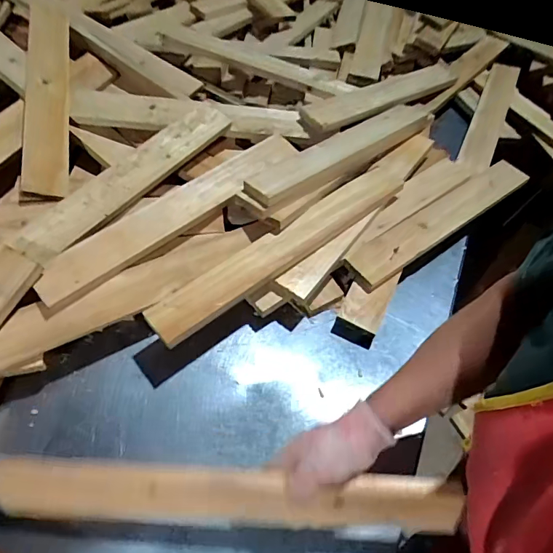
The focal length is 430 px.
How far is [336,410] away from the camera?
2.091 feet

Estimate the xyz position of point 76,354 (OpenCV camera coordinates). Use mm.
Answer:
(-319, 124, 684)

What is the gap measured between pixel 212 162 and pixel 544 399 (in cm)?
70.2

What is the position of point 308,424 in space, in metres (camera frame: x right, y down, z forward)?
(0.046, 0.214, 0.623)

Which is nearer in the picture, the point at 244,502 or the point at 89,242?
the point at 244,502

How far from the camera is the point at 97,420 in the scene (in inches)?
24.44

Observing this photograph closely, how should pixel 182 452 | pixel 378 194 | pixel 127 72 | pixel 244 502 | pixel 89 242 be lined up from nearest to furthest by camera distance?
1. pixel 244 502
2. pixel 182 452
3. pixel 89 242
4. pixel 378 194
5. pixel 127 72

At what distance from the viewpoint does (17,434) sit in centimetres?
60.7

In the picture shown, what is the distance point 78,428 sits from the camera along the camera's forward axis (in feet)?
2.01

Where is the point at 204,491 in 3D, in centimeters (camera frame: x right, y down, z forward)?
(-8.0, 23.9, 47.8)

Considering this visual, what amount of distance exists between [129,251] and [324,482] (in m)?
0.45

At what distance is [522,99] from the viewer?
1.13 m

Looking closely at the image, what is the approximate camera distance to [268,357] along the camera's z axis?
687 mm

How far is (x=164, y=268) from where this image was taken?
0.66 meters

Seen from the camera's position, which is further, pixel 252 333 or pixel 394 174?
pixel 394 174

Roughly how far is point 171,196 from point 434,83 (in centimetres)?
74.1

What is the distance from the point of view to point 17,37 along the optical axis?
983 mm

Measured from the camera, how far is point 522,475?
268 millimetres

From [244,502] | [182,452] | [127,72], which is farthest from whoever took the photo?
[127,72]

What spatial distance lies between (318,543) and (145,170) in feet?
2.02

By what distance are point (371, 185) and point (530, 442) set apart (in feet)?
2.00

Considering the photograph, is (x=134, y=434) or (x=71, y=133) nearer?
(x=134, y=434)

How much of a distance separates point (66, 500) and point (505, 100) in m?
1.28
